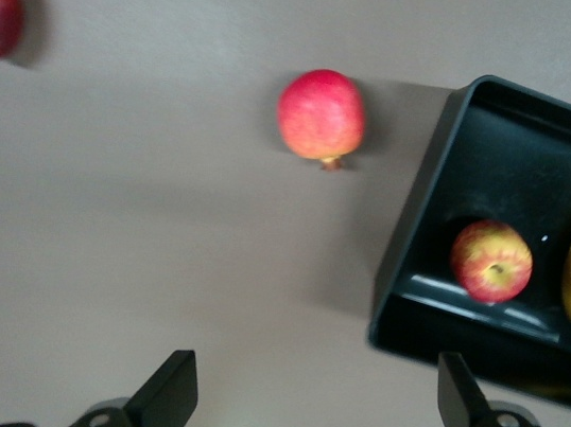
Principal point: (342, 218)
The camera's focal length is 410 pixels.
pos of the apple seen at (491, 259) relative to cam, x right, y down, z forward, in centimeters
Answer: (13.3, 3.6, 36.8)
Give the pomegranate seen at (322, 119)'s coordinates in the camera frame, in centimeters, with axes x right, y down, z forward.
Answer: (-1.7, -8.0, 33.1)
